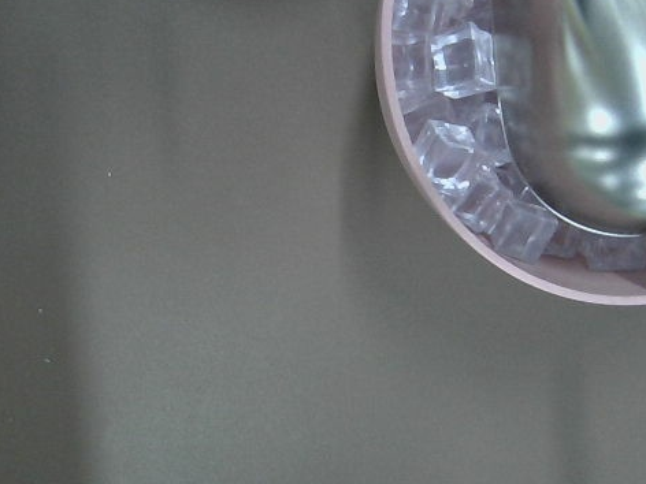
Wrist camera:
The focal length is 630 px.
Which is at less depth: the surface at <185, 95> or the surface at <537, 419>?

surface at <185, 95>

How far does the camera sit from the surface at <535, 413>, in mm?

357

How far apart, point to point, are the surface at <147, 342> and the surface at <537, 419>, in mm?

216

